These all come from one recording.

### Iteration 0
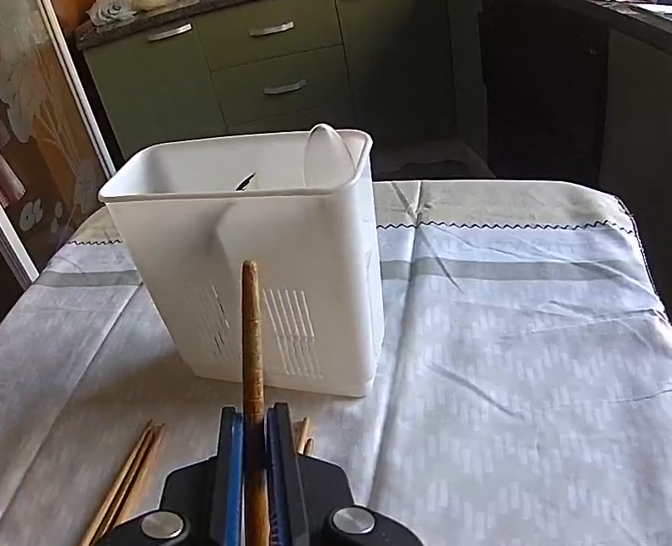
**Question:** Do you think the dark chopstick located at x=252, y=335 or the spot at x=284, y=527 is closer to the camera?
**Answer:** That's the spot at x=284, y=527.

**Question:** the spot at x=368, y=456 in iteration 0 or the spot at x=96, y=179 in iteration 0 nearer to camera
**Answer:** The spot at x=368, y=456 in iteration 0 is closer.

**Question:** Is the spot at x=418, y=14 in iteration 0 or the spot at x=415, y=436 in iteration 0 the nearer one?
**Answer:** That's the spot at x=415, y=436 in iteration 0.


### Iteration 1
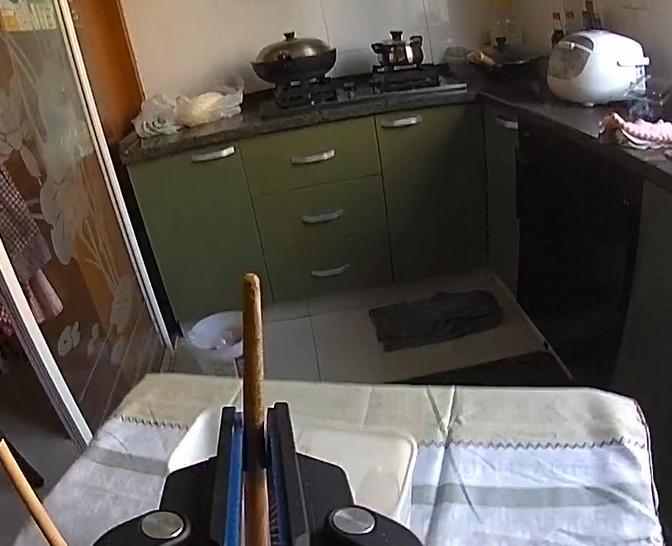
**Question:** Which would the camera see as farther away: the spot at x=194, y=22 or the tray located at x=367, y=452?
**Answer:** I'd go with the spot at x=194, y=22.

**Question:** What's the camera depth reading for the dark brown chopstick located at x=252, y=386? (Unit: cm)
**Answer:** It's 12.9 cm away.

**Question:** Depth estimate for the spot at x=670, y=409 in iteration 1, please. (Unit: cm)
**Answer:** The depth is 91.0 cm.

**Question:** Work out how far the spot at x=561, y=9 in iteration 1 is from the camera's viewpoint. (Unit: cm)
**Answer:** Roughly 170.6 cm.

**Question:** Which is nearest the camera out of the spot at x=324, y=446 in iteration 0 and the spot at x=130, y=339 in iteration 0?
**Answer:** The spot at x=324, y=446 in iteration 0 is nearer the lens.

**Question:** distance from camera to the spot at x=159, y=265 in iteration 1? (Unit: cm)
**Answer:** I'd estimate 185.0 cm.

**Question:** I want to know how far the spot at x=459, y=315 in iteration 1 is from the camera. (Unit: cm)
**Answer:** Estimated at 188.0 cm.

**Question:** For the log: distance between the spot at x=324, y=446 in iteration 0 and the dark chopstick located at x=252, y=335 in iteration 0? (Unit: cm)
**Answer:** Roughly 18.4 cm in a straight line.

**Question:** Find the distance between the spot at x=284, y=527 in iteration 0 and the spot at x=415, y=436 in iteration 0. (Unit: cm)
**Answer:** About 23.6 cm, straight-line.

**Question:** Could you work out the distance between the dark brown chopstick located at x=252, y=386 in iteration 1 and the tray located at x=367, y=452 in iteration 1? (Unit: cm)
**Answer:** Straight line: 18.0 cm.

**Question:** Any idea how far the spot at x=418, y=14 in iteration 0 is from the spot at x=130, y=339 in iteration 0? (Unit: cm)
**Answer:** It comes to 164.0 cm.

